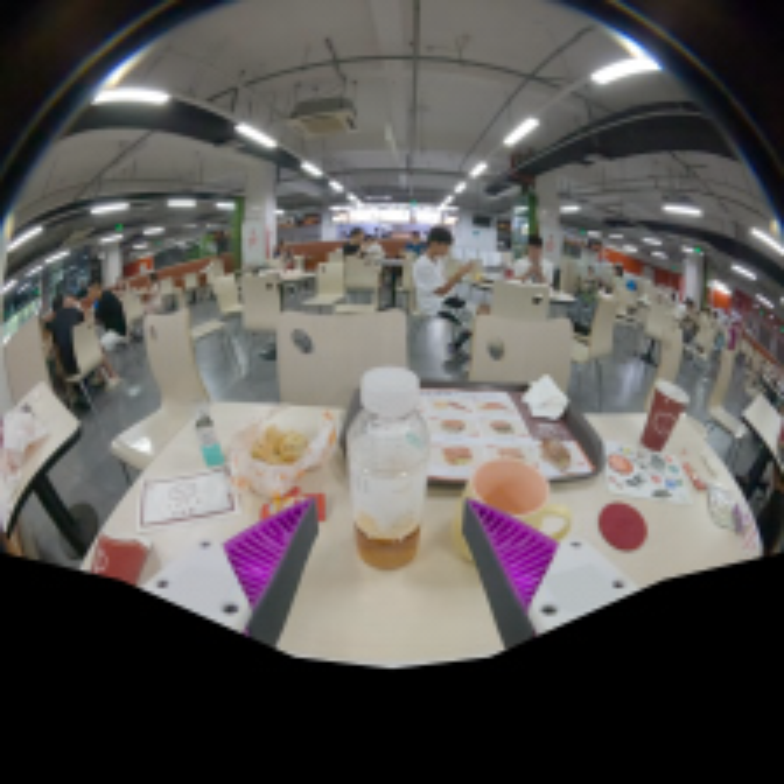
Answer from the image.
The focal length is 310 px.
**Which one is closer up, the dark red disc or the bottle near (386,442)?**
bottle

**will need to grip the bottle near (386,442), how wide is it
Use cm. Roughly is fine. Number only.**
6

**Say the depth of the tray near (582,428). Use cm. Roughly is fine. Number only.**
47

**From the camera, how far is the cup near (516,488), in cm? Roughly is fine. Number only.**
31

